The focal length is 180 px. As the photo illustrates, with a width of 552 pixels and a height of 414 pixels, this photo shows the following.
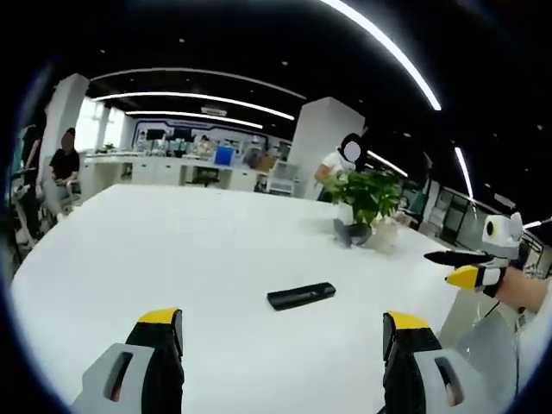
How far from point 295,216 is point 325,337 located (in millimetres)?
636

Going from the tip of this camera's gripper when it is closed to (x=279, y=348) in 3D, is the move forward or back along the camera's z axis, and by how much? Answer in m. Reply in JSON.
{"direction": "forward", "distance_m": 0.094}

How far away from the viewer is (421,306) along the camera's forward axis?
35.1cm

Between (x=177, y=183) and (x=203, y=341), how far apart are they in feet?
7.986

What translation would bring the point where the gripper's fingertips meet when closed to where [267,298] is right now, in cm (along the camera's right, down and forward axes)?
(-2.9, 8.5, 17.9)

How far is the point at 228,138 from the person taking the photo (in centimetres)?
456.4

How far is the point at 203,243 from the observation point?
17.30 inches

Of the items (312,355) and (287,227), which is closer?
(312,355)

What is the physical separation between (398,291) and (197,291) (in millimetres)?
495

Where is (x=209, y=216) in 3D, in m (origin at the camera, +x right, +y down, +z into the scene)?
(-0.277, -0.023, 0.620)

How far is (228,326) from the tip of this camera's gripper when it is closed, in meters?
0.174

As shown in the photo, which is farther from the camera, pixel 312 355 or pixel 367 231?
pixel 367 231

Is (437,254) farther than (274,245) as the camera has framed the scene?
Yes

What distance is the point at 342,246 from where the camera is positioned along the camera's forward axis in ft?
2.092

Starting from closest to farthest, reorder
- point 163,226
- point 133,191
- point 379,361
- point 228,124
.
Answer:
point 379,361
point 163,226
point 133,191
point 228,124

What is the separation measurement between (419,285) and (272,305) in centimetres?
49.6

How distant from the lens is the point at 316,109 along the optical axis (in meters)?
2.886

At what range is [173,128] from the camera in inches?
148.23

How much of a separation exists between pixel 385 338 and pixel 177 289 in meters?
0.319

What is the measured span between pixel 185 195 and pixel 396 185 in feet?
3.235

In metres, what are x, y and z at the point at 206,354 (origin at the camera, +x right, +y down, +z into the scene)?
(-0.103, 0.173, 0.175)

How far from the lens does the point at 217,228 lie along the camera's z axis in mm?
538

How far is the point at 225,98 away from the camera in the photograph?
10.588 feet

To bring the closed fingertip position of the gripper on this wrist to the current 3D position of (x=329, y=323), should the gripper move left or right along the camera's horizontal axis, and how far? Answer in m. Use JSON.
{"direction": "right", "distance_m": 0.081}

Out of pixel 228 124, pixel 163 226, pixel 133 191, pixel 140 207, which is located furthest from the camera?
pixel 228 124

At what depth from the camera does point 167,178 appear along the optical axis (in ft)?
6.625

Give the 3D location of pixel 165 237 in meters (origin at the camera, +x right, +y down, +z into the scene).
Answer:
(-0.319, 0.040, 0.407)
